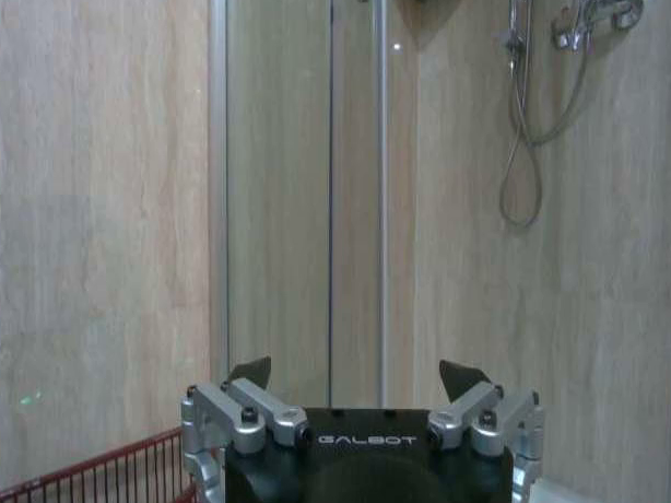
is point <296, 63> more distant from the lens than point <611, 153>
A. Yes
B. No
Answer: B
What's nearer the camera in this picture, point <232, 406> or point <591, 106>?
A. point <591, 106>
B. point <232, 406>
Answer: B
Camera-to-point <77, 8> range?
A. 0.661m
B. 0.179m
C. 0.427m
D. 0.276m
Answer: A
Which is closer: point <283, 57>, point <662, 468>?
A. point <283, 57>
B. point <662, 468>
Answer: A
